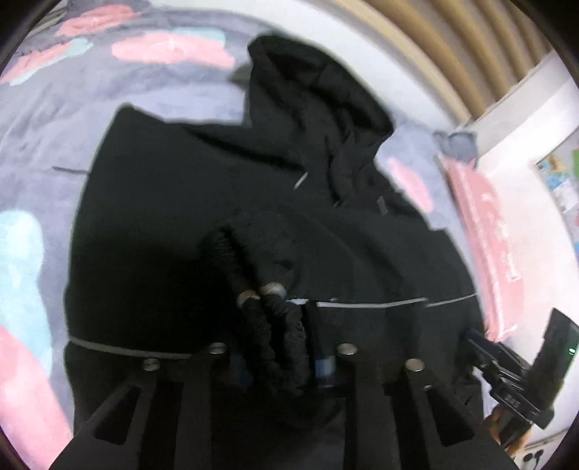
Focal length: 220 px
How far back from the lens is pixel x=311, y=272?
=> 14.8 centimetres
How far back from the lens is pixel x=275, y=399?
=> 7.7 centimetres
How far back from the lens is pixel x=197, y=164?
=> 14.8 centimetres
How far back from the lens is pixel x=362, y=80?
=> 61.0 centimetres
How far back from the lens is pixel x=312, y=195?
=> 20.7 centimetres
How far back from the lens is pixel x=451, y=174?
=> 62.4 centimetres
